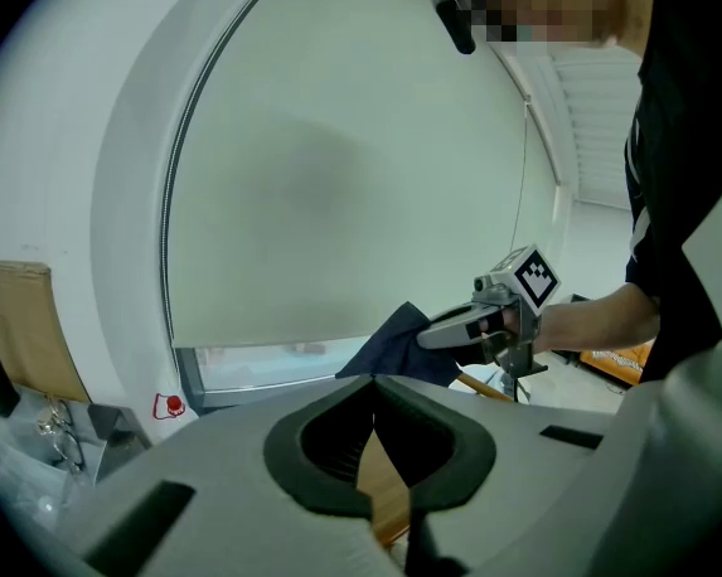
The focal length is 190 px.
1. What's the z-distance of the surface at (338, 130) from the camera? Roughly is fine.
The range from the camera to the surface at (338, 130) is 410 millimeters.
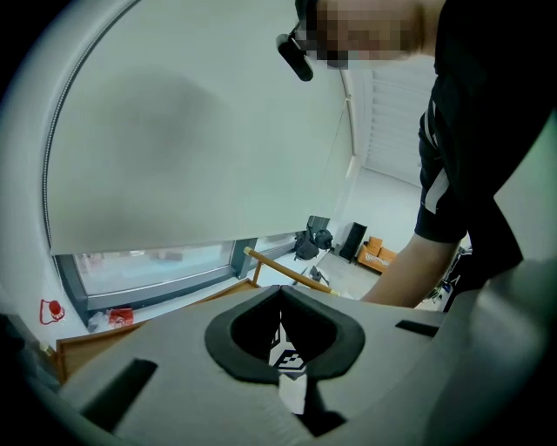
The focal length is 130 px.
2. What's the z-distance of the surface at (332, 116) from the camera? Roughly is fine.
The range from the camera to the surface at (332, 116) is 1000 millimeters.
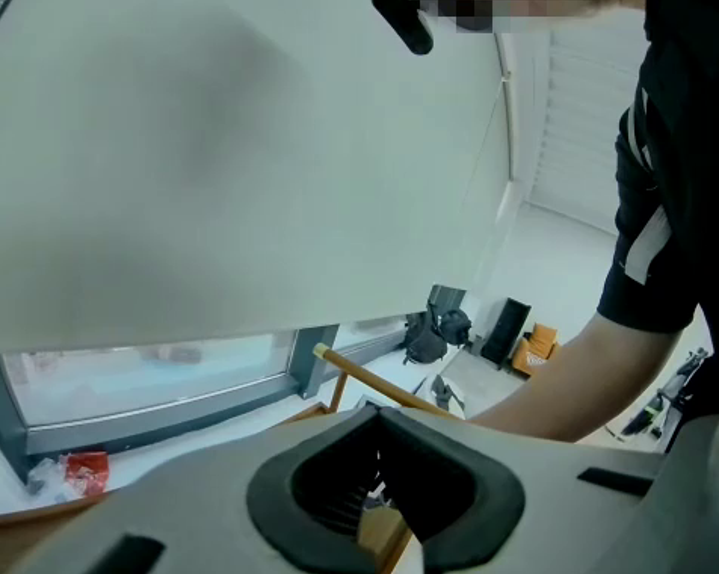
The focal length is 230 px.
3. What's the z-distance of the surface at (236, 111) from the camera? Roughly is fine.
The range from the camera to the surface at (236, 111) is 290 millimeters.
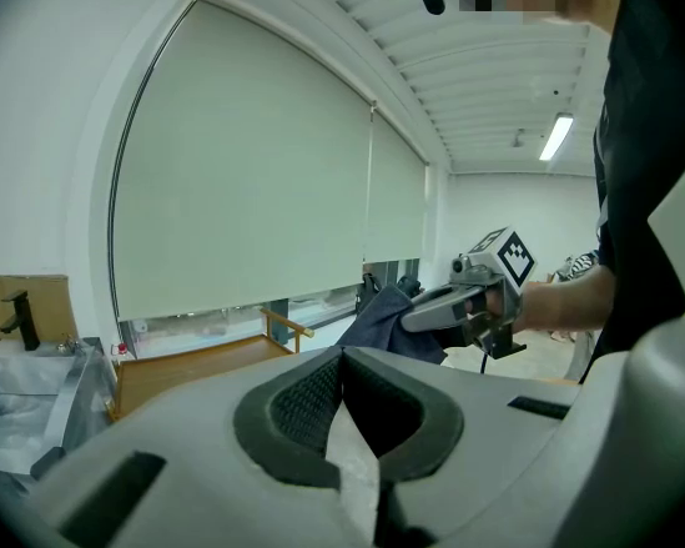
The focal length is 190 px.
4. What's the z-distance of the surface at (236, 323) from the camera? Roughly is fine.
The range from the camera to the surface at (236, 323) is 1263 millimeters.
